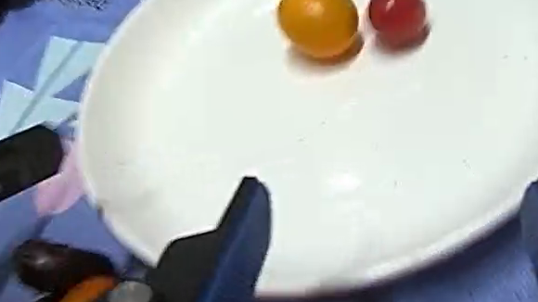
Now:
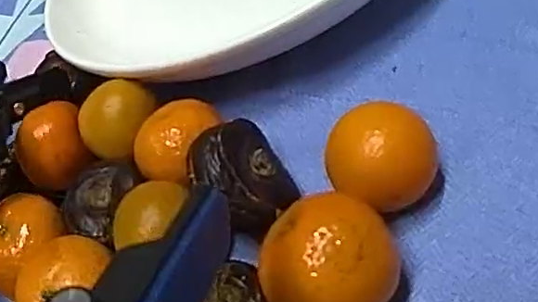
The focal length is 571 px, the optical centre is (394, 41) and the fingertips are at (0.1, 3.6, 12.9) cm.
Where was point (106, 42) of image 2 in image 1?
[154, 194]
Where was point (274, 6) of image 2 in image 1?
[372, 184]
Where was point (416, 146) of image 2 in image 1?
out of view
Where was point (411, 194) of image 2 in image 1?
out of view
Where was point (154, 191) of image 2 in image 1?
out of view
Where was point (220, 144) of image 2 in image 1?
out of view
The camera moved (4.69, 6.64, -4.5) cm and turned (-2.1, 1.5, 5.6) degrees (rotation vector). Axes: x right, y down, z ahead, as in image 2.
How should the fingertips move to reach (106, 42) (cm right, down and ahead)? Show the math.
Same point in image 1: (154, 194)
Lens distortion: too large to triangulate
Depth by eye ≈ 27.9 cm
Right of the camera ≈ -15.5 cm
Down from the camera ≈ 0.0 cm
Offset = (right, down, depth) - fingertips = (-15.5, 0.0, 27.9) - (0.1, 3.6, 12.9) = (-15.6, -3.6, 15.0) cm
Between the fingers? no
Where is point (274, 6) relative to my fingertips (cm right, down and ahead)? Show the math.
Same point in image 1: (372, 184)
Lens distortion: small
Without the rotation = (372, 184) rotated by (2.1, -1.5, -5.6) degrees = (370, 164)
Shift in y = 164 - 6 = 158 px
Pixels from centre = 164 - 41 = 123 px
Depth = (focal length * move down - pixels from centre * move ahead) / shift = (571 * 6.64 - 123 * (-4.5)) / 158 = (3791.44 - (-553.5)) / 158 = 4344.94 / 158 = 27.5 cm
Right of the camera ≈ -5.9 cm
Down from the camera ≈ -1.8 cm
Offset = (right, down, depth) - fingertips = (-5.9, -1.8, 27.5) - (0.1, 3.6, 12.9) = (-6.0, -5.4, 14.6) cm
Between the fingers? no
